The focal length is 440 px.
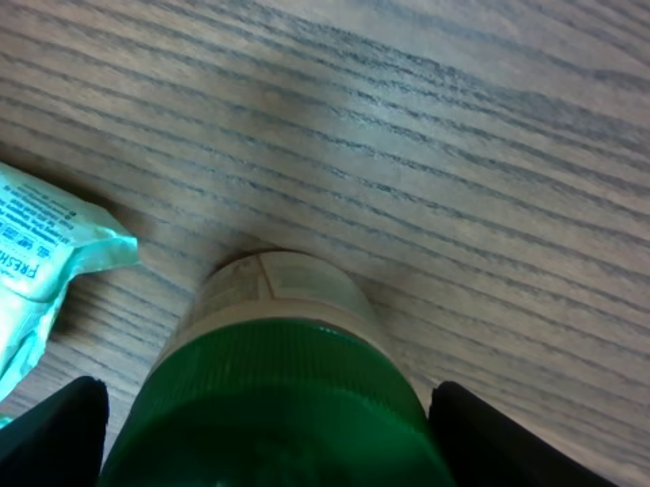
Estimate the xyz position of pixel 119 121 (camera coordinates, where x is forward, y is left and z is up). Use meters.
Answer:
(0.135, 0.066, 0.040)

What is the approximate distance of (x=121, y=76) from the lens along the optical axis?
133 millimetres

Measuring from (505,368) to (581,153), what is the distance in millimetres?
78

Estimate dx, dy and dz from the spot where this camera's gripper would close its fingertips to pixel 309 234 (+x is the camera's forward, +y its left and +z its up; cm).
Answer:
(5.5, -0.5, 3.7)

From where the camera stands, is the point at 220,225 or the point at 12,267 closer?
the point at 12,267

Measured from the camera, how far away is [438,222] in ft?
0.498

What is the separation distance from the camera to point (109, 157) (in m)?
0.137

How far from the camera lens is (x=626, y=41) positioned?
14.4 cm

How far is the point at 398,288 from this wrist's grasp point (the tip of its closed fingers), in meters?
0.073

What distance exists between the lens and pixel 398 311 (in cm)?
15.8

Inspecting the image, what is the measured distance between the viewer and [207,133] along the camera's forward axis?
0.455 ft

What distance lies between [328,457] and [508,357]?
117 mm

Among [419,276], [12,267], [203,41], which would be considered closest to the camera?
[12,267]

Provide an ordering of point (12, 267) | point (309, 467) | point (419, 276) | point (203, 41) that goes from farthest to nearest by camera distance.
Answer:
point (419, 276) → point (203, 41) → point (12, 267) → point (309, 467)

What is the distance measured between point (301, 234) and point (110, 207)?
6.5 cm

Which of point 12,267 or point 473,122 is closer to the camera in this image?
point 12,267

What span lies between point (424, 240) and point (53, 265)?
0.114 metres

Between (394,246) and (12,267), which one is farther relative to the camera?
(394,246)

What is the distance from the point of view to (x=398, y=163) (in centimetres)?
14.6

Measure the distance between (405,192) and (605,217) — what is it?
6.8 cm

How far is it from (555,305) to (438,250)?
0.047m

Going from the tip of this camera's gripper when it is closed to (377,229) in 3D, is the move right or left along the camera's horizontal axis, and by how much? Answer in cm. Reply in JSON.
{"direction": "right", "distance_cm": 2.8}

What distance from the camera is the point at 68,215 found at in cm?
11.6

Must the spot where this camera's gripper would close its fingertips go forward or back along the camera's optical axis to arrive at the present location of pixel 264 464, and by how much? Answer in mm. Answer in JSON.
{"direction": "back", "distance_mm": 29}

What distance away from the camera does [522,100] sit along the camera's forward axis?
0.477 feet

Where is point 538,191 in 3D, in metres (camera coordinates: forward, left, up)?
(0.152, -0.070, 0.017)

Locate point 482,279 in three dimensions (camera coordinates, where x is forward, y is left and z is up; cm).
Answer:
(15.8, -5.4, -1.2)
